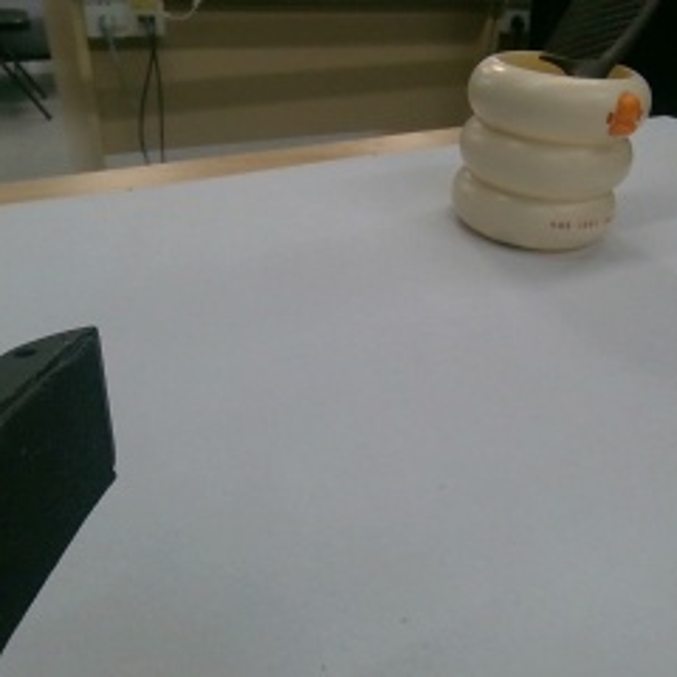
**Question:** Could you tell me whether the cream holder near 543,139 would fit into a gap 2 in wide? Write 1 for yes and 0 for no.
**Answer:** 0

